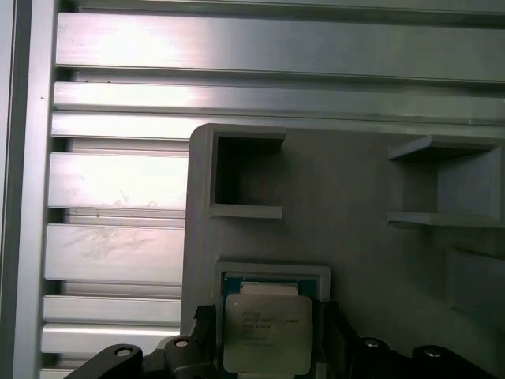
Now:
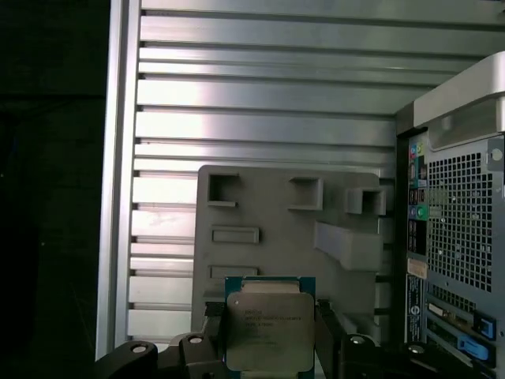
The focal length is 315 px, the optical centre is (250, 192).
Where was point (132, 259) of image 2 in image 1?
[45, 331]
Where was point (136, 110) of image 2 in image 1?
[60, 9]
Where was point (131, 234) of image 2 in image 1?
[44, 277]
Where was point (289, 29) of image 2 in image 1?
out of view
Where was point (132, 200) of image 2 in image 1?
[49, 203]
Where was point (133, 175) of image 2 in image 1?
[52, 149]
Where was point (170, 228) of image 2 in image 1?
[130, 263]
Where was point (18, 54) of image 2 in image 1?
out of view
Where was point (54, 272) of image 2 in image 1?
hidden
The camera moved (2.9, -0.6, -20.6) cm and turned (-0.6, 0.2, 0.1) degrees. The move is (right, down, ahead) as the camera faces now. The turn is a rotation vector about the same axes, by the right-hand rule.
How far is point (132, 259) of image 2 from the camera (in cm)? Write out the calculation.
Match in image 1: (45, 331)
Lens distortion: small
With the camera's turn undone = (45, 331) rotated by (0.6, -0.2, -0.1) degrees = (45, 328)
Shift in x = 45 - 132 = -87 px
Pixels from centre = 45 - 250 = -205 px
Depth = (focal length * move right - pixels from centre * move ahead) / shift = (315 * 2.9 - (-205) * (-20.6)) / (-87) = (913.5 - 4223) / (-87) = -3309.5 / (-87) = 38.0 cm
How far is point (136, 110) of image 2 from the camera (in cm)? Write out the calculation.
Match in image 1: (60, 9)
Lens distortion: small
With the camera's turn undone = (60, 9) rotated by (0.6, -0.2, -0.1) degrees = (57, 5)
Shift in y = 5 - 110 = -105 px
Pixels from centre = 5 - 192 = -187 px
Depth = (focal length * move down - pixels from centre * move ahead) / shift = (315 * (-0.6) - (-187) * (-20.6)) / (-105) = (-189 - 3852.2) / (-105) = -4041.2 / (-105) = 38.5 cm
